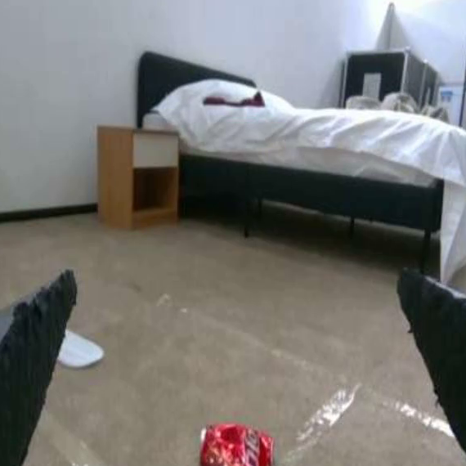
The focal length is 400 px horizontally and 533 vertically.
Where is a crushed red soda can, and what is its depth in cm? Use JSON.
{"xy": [235, 452], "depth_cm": 71.1}
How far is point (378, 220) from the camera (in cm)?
190.8
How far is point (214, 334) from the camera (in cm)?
120.8
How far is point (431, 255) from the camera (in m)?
1.822
